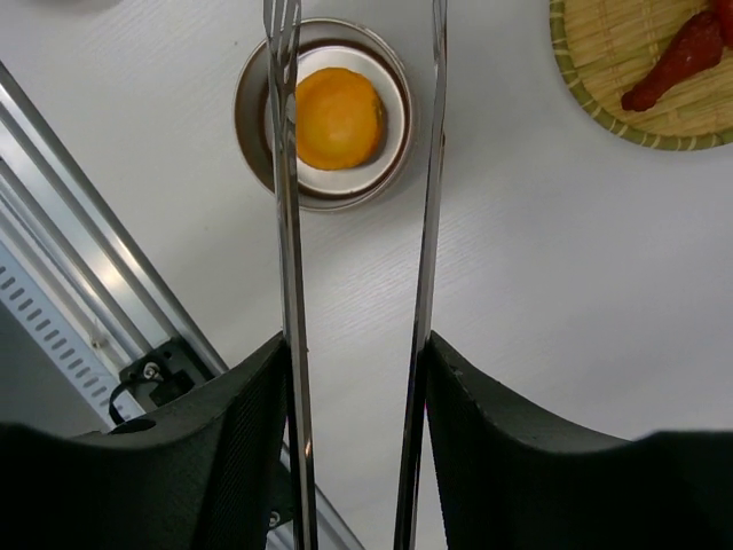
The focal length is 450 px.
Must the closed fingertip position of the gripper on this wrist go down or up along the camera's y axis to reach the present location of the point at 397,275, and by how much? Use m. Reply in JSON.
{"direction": "up", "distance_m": 0.023}

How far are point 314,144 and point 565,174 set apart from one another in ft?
0.57

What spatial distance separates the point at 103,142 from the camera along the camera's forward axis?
33.6 cm

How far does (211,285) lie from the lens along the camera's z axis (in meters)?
0.36

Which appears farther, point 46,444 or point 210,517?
point 210,517

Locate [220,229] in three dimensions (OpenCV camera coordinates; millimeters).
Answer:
(-113, -38, 346)

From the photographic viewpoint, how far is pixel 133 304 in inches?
14.63

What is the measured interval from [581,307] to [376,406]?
18.0cm

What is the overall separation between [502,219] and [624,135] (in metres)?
0.09

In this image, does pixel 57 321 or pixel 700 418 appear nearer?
pixel 700 418

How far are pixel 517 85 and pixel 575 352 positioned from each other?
0.660 ft

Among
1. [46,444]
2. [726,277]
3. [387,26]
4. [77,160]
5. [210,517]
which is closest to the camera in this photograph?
[46,444]

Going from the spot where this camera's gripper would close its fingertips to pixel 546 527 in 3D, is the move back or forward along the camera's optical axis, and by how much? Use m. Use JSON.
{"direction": "back", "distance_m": 0.093}

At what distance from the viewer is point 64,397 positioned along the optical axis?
40.3cm

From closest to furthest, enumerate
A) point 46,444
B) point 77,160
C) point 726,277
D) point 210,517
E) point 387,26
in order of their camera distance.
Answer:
point 46,444 → point 210,517 → point 387,26 → point 726,277 → point 77,160

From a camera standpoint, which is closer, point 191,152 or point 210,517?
point 210,517

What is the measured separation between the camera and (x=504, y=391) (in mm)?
96

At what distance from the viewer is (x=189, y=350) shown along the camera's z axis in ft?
1.24

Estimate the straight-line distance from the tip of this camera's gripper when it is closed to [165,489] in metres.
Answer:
0.10

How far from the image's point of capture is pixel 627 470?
0.04m

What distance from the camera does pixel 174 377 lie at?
0.38m

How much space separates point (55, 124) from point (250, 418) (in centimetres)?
35.2

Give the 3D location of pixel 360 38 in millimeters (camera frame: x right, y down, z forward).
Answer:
(-4, -146, 270)

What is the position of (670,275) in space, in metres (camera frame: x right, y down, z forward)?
(0.220, -0.002, 0.321)

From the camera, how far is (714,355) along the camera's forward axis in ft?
1.10

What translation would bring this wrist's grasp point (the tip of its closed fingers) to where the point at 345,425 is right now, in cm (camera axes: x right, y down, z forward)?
(-1.4, 10.6, 23.6)

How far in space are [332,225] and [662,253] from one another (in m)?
0.24
